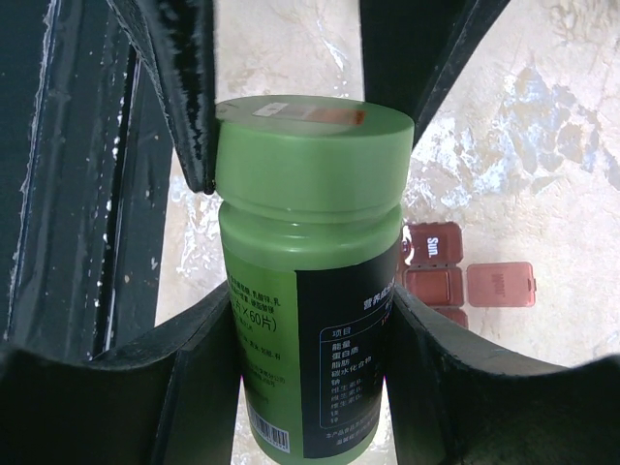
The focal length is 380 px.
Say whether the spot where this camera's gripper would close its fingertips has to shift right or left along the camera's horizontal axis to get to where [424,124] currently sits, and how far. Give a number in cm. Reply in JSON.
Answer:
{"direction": "right", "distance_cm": 3.0}

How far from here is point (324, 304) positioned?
91 millimetres

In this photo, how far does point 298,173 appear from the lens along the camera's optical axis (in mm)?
75

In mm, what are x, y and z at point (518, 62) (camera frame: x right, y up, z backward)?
(153, 134, -287)

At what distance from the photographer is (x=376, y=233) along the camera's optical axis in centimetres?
8.9

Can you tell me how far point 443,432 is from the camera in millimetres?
74

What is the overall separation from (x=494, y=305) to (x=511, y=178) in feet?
0.323

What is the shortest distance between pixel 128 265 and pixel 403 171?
26.6cm

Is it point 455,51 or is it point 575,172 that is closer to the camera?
point 455,51

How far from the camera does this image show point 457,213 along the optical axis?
0.275m

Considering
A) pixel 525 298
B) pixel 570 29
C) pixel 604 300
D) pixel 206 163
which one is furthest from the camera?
pixel 570 29

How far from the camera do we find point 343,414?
11.1cm

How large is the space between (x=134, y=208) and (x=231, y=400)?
0.229 meters

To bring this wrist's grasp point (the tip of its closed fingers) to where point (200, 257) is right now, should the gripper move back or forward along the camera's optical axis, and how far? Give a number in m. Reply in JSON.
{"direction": "forward", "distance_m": 0.127}

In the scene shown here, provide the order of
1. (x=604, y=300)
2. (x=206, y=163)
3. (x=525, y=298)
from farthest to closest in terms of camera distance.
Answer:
(x=604, y=300) → (x=525, y=298) → (x=206, y=163)

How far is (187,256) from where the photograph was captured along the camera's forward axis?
0.908 ft

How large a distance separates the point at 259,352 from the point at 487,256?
8.56 inches

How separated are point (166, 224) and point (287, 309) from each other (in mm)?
216

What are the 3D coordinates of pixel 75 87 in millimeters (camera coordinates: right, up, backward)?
(-185, 115, -287)

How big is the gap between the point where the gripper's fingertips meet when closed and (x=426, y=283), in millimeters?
126

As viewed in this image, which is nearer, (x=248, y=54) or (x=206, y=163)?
(x=206, y=163)

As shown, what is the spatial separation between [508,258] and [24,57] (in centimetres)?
39.1

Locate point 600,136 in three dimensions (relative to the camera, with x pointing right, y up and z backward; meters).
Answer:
(0.209, 0.076, -0.279)

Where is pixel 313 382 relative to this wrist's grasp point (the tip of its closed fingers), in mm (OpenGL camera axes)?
(0, -21, 47)

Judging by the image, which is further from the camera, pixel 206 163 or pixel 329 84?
pixel 329 84

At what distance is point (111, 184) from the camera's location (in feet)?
0.923

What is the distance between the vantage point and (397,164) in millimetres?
85
